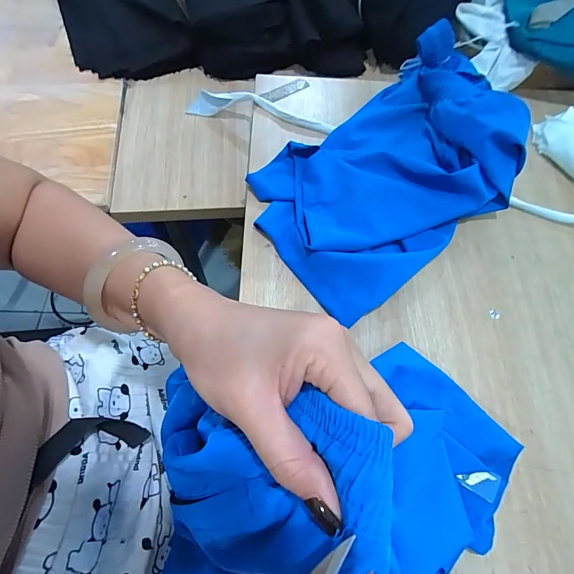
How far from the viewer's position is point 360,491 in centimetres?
13.7

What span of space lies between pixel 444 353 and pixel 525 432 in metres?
0.106

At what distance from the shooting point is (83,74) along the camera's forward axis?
616 mm

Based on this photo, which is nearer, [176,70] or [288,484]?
[288,484]

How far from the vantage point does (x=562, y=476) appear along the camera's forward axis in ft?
1.146

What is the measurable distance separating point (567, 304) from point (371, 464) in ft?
1.397

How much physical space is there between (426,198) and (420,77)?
21.4 cm

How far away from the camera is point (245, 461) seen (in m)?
0.170

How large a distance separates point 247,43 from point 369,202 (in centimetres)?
38.6

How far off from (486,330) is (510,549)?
0.686 ft

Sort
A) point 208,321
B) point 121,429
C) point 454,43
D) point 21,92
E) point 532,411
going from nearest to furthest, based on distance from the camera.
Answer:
point 208,321 < point 121,429 < point 532,411 < point 454,43 < point 21,92

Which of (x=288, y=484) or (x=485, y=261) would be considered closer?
(x=288, y=484)

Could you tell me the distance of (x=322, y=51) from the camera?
625 mm

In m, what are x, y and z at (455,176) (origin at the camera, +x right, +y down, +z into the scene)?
(0.203, -0.134, 0.436)

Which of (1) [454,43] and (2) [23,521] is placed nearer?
(2) [23,521]

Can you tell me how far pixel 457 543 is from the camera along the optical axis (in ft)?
0.963

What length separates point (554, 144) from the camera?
19.93 inches

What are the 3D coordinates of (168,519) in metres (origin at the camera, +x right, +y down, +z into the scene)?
(-0.124, 0.242, 0.374)

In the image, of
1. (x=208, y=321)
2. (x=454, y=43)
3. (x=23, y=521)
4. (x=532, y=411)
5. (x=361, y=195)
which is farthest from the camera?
(x=454, y=43)

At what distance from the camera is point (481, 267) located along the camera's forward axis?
0.450 m

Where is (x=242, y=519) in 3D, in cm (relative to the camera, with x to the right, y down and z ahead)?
(-2.1, 11.1, 17.2)

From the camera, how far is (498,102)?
43.7 cm

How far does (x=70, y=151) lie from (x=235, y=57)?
0.317m
